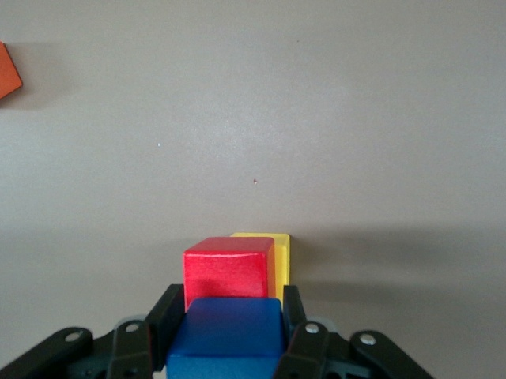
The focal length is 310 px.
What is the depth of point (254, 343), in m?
0.121
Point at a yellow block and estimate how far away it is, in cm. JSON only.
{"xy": [281, 240], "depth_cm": 24.1}
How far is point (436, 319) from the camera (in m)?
0.248
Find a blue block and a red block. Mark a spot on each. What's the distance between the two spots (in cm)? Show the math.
Blue block: pixel (229, 337), depth ≈ 12.5 cm
Red block: pixel (224, 266), depth ≈ 15.8 cm
Difference in the image plane ≈ 2.2 cm
Depth difference = 15.8 - 12.5 = 3.3 cm
Straight-line distance = sqrt(difference in the image plane^2 + depth difference^2) = sqrt(2.2^2 + 3.3^2) = 4.0 cm
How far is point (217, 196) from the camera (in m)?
0.274
